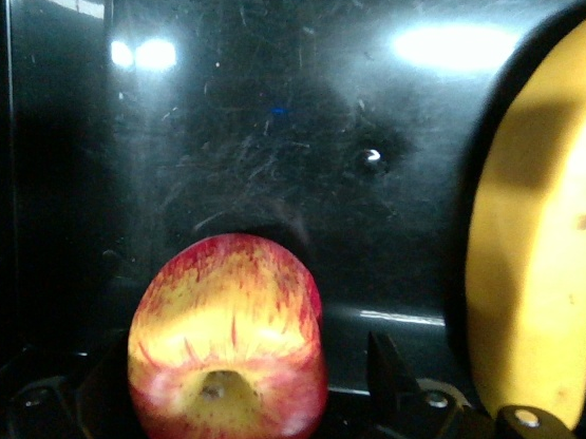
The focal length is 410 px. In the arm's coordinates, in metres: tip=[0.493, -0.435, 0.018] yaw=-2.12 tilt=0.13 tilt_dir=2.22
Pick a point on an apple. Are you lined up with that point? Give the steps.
Apple: at (227, 339)
Going straight down, the gripper lands at: (248, 354)
Offset right in the image ≈ 0.001 m
Offset up in the image ≈ 0.033 m
Image right, in the arm's axes = (cos(yaw), sin(yaw)) = (cos(-2.12), sin(-2.12)) = (-0.522, -0.853)
Image up, in the arm's axes = (-sin(yaw), cos(yaw)) = (0.853, -0.522)
Move = offset right * image right + offset up * image up = 0.001 * (-0.522, -0.853) + 0.033 * (0.853, -0.522) = (0.028, -0.018) m
Goal = tip + move = (0.493, -0.435) + (0.028, -0.018) = (0.521, -0.453) m
Distance to move = sqrt(0.028^2 + (-0.018)^2) = 0.033 m
Lined up (within 0.02 m)? 0.033 >= 0.02, so no
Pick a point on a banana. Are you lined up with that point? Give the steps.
Banana: at (541, 260)
Going straight down, the gripper lands at: (248, 354)
Offset right in the image ≈ 0.100 m
Offset up in the image ≈ 0.046 m
Image right, in the arm's axes = (cos(yaw), sin(yaw)) = (cos(-2.12), sin(-2.12)) = (-0.522, -0.853)
Image up, in the arm's axes = (-sin(yaw), cos(yaw)) = (0.853, -0.522)
Move = offset right * image right + offset up * image up = 0.100 * (-0.522, -0.853) + 0.046 * (0.853, -0.522) = (-0.013, -0.109) m
Goal = tip + move = (0.493, -0.435) + (-0.013, -0.109) = (0.480, -0.544) m
Distance to move = sqrt((-0.013)^2 + (-0.109)^2) = 0.110 m
Lined up (within 0.02 m)? 0.110 >= 0.02, so no
